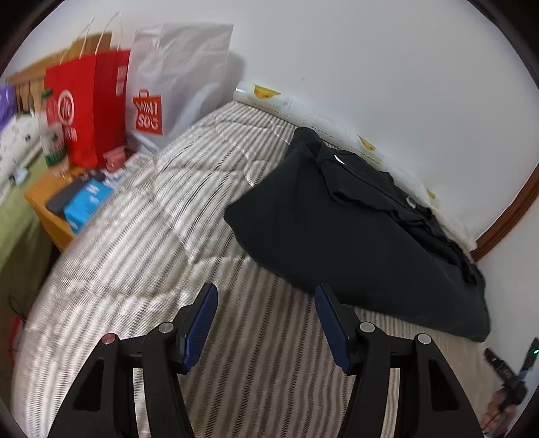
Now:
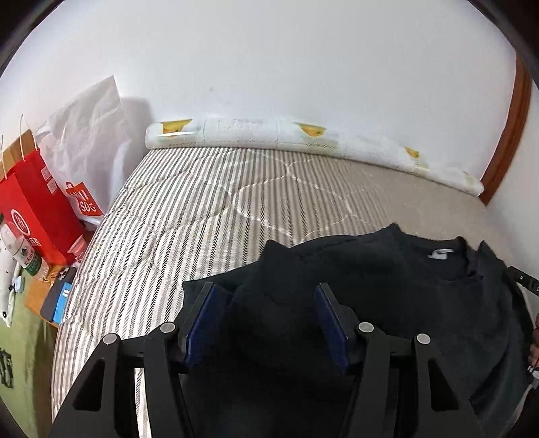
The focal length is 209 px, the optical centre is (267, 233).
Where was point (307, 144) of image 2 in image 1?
[361, 152]
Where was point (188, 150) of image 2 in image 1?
[269, 115]
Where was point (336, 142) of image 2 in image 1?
[381, 160]
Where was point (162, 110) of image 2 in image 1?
[254, 75]
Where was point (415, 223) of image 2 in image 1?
hidden
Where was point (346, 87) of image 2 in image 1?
[402, 124]
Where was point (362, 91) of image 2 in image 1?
[411, 132]
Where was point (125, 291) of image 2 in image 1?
[216, 186]
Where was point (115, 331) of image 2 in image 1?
[199, 213]
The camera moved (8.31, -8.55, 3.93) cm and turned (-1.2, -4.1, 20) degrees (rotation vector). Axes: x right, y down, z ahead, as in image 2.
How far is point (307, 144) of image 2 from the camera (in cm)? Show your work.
Same point in image 1: (361, 152)
Lens distortion: too large to triangulate
Estimated depth ≈ 31.4 cm
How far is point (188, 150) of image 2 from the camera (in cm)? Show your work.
Same point in image 1: (269, 115)
Lens distortion: too large to triangulate
Estimated depth ≈ 31.5 cm
